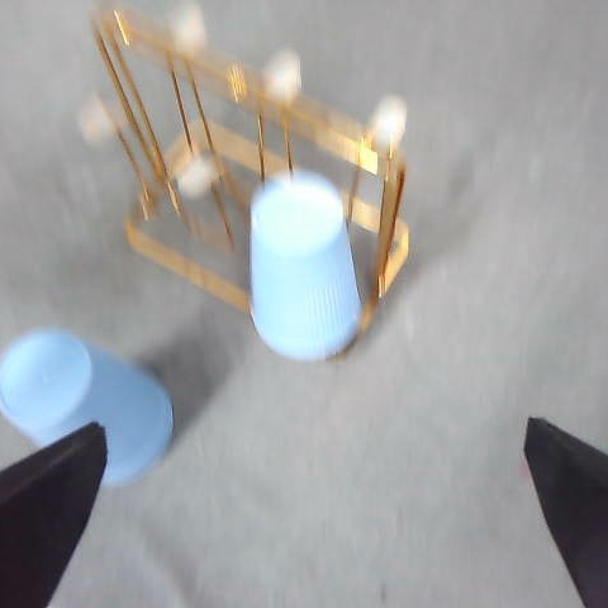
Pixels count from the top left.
The blue cup at <307, 304> lies ahead of the gripper tips, along the gripper axis, by 24.4 centimeters.
Before approaching the bare white-tipped prong at <188, 28>, the arm must first move 9.1 centimeters to the left and 10.6 centimeters up.
The left-right offset of the blue cup at <307, 304> with respect to the end effector is 0.6 centimeters to the left.
